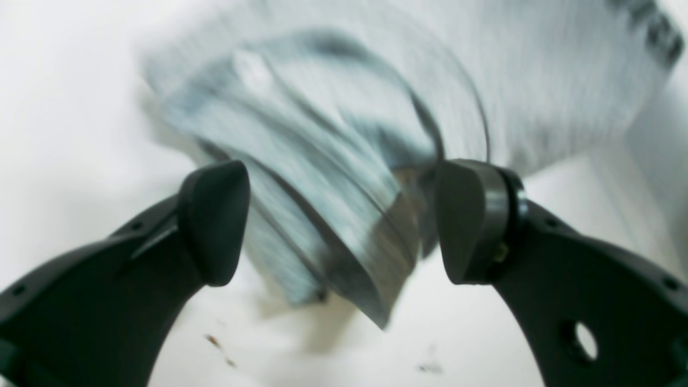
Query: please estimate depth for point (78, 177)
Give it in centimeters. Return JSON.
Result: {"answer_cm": 17.8}
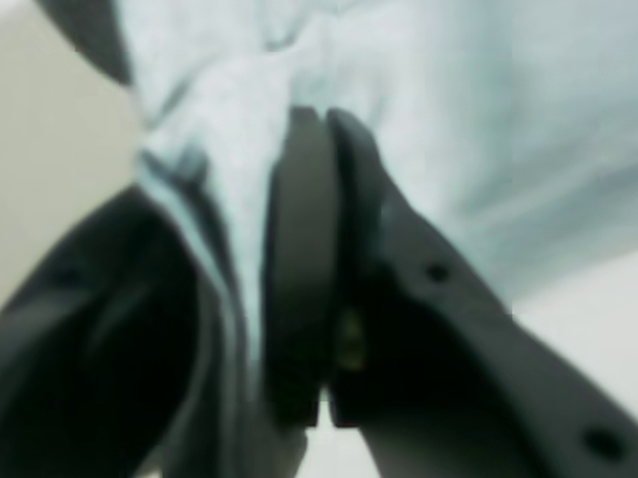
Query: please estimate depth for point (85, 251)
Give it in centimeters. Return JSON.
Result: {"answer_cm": 9.0}
